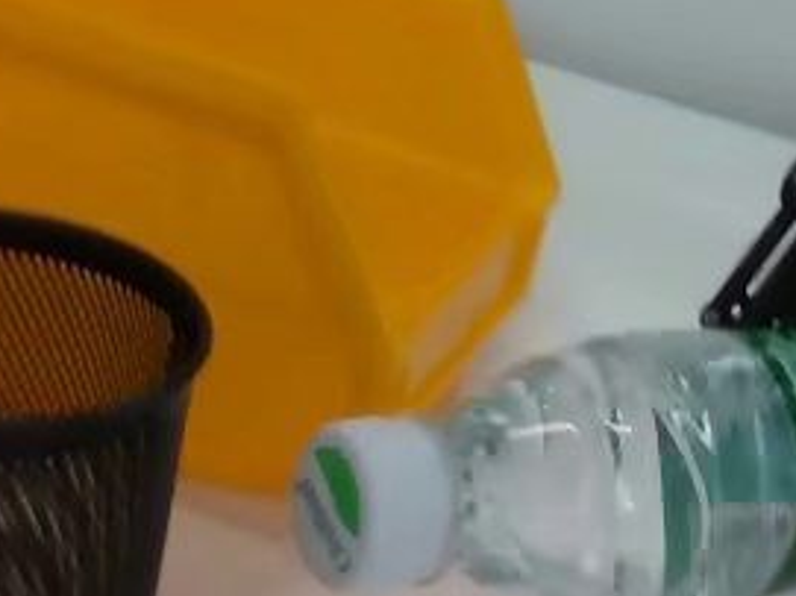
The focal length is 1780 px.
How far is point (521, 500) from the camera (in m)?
0.333
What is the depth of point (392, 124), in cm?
55.6
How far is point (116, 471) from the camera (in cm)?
31.2
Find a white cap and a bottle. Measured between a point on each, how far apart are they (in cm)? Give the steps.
White cap: at (377, 482), depth ≈ 31.7 cm
Bottle: at (665, 474), depth ≈ 34.5 cm
Offset across the image ≈ 5.1 cm
Depth offset = 34.5 - 31.7 = 2.8 cm
Distance = √(offset across the image² + depth offset²) = √(5.1² + 2.8²) = 5.8 cm
